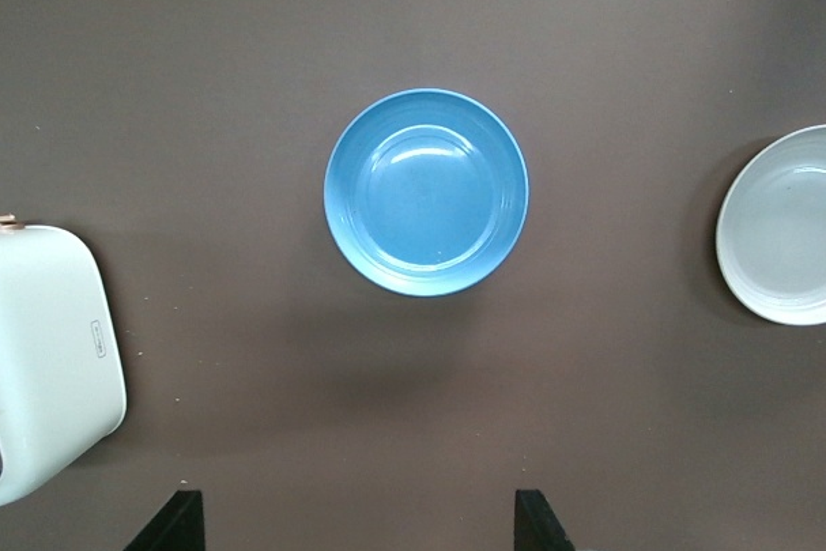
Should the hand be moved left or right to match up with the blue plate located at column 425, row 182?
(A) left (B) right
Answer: B
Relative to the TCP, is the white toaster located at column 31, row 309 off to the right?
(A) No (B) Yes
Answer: A
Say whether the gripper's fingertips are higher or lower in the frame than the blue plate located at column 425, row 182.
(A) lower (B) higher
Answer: A
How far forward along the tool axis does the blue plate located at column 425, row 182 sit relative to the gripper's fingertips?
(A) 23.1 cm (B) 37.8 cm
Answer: B
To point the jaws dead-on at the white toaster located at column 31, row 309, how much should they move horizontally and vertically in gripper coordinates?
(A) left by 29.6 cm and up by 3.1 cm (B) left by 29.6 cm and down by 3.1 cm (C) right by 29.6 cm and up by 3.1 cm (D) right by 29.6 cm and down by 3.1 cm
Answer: A
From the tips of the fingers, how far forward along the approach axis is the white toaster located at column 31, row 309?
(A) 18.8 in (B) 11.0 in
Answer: B
